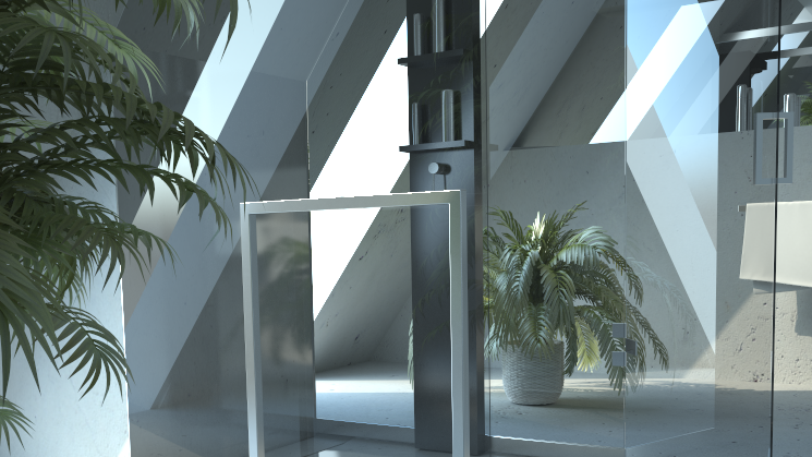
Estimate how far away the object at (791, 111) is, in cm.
461.4
